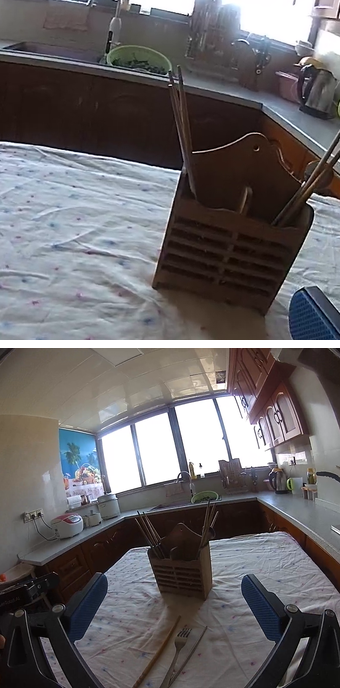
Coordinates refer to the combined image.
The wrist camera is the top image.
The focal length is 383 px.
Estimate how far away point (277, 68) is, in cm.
190.7
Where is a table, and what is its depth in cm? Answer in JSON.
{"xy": [49, 270], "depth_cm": 41.1}
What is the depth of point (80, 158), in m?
0.710
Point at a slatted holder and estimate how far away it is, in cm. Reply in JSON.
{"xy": [231, 251], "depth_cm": 38.7}
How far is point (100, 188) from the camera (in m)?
0.622
